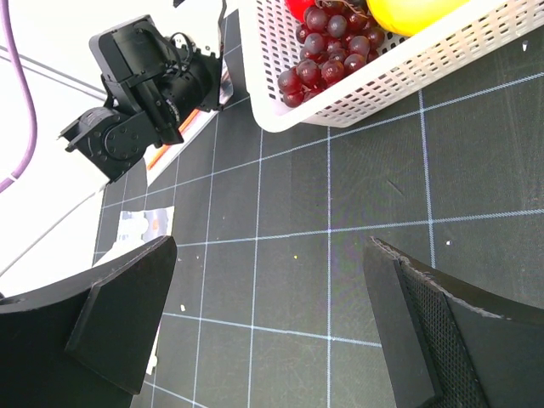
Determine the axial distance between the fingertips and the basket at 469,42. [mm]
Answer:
172 mm.
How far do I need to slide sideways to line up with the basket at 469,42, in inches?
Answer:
Right 6 in.
